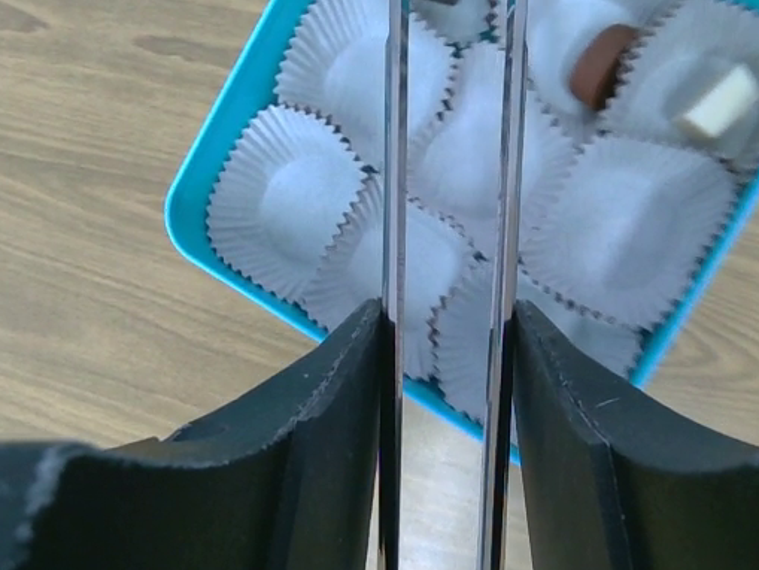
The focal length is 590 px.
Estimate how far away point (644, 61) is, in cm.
23.2
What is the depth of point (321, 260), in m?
0.235
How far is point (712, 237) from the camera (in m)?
0.219
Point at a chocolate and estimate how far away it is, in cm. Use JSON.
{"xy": [595, 69], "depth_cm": 22.9}
